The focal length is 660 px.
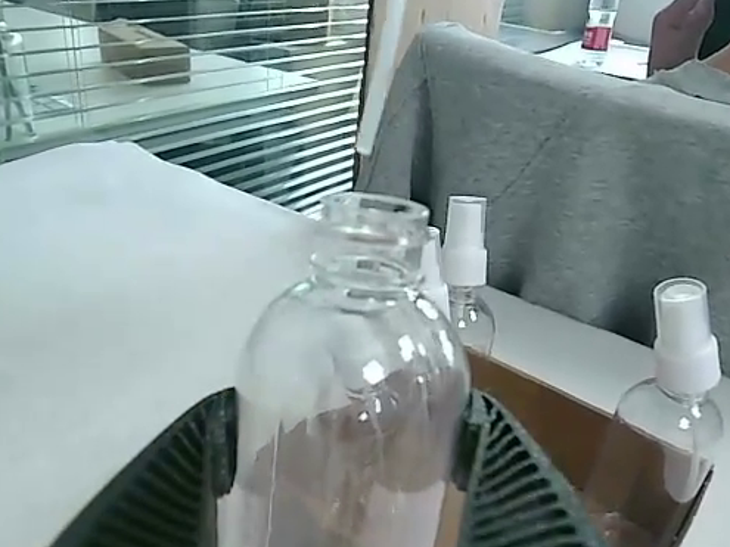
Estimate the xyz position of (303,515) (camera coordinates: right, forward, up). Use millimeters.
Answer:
(-13, 134, -49)

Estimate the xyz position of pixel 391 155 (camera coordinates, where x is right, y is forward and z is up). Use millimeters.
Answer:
(25, 631, 111)

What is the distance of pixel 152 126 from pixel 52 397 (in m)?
0.738

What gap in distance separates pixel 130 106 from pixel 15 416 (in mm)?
733

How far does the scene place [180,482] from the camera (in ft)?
0.335

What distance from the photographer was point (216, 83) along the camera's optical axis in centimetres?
113.9

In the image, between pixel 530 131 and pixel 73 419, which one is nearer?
pixel 73 419

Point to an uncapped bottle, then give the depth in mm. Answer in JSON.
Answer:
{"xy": [348, 437], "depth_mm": 127}

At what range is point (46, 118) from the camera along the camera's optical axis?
3.012ft

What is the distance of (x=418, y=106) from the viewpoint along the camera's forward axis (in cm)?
59.6

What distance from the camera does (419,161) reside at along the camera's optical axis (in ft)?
2.030

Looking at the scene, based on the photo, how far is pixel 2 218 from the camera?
614 mm

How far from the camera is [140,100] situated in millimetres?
1031

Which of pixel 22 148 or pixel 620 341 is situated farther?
pixel 22 148

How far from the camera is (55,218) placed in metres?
0.627

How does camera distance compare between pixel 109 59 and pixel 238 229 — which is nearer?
pixel 238 229

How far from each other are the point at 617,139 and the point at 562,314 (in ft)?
0.517
